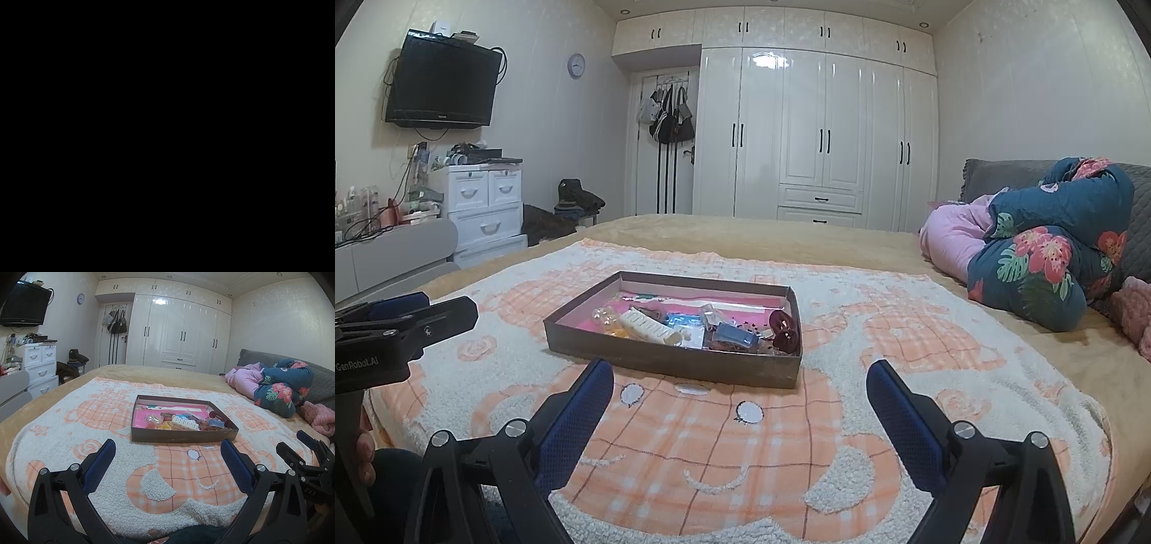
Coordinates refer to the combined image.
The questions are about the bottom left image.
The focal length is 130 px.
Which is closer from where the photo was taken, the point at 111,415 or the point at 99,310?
the point at 111,415

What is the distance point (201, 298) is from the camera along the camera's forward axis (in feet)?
7.14

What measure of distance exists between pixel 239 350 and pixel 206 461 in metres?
2.86

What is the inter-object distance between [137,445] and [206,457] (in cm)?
15.7

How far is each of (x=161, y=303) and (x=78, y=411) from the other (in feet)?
9.52

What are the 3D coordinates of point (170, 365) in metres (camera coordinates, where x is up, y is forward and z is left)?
(0.880, 2.774, -0.068)

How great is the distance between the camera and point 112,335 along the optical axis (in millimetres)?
2766

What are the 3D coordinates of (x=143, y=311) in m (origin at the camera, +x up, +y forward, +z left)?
(2.022, 2.217, 0.507)

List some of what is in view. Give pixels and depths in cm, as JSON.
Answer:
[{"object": "dark red clip", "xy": [217, 416], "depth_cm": 44.0}, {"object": "shallow cardboard box", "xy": [184, 434], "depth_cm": 29.8}, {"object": "peach-and-white blanket", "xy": [125, 477], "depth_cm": 18.7}]

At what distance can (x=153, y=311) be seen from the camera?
7.370 feet

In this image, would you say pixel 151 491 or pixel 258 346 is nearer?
pixel 151 491

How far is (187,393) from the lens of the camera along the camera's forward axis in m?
0.69

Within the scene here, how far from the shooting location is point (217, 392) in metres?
0.84

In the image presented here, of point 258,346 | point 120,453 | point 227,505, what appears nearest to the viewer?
point 227,505

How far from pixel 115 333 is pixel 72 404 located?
3117 millimetres

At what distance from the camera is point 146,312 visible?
7.307 feet

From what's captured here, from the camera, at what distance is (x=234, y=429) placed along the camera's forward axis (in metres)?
0.35

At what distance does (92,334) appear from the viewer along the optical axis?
97.05 inches
